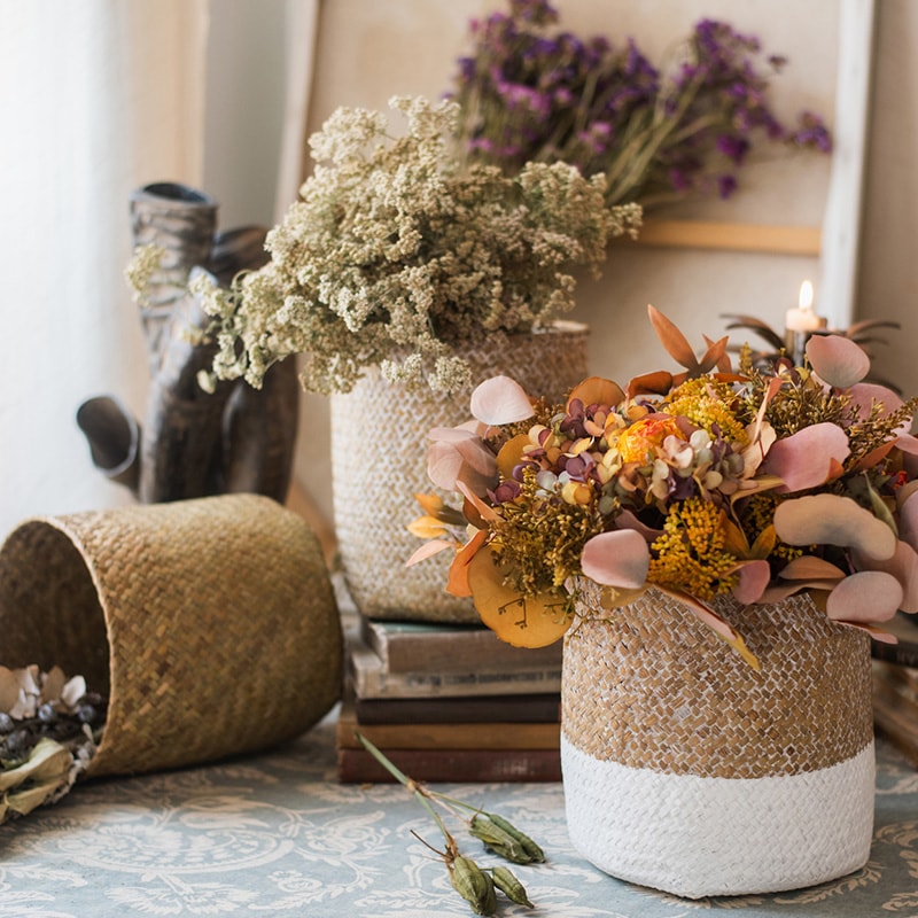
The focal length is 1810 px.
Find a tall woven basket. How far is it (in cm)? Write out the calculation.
Pixel: (717, 747)
Edge pixels: (563, 701), (873, 793)
Size in the image = sqrt((873 - 563)^2 + (793 - 701)^2) = 323 px
Actual size: about 17.8 cm
Distance = focal length * actual size / size in the image = 1810 * 17.8 / 323 = 99.7 cm
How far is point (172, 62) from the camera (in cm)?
145.8
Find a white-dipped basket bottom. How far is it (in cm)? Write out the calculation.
Pixel: (720, 825)
Edge pixels: (568, 821), (871, 830)
Size in the image = sqrt((871 - 568)^2 + (830 - 821)^2) = 303 px
Actual size: about 16.8 cm
Distance = focal length * actual size / size in the image = 1810 * 16.8 / 303 = 100.4 cm
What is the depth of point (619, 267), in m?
1.541
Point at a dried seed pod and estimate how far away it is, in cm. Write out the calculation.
Pixel: (520, 838)
Edge pixels: (489, 813), (544, 861)
Size in the image = sqrt((544 - 489)^2 + (861 - 813)^2) = 73 px
Actual size: about 4.3 cm
Distance = focal length * actual size / size in the image = 1810 * 4.3 / 73 = 106.6 cm
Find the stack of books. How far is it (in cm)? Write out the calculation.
Pixel: (449, 705)
Edge pixels: (345, 689), (559, 721)
Size in the image = sqrt((559 - 345)^2 + (721 - 689)^2) = 216 px
Actual size: about 14.2 cm
Distance = focal length * actual size / size in the image = 1810 * 14.2 / 216 = 119.0 cm
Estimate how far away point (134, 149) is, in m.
1.441
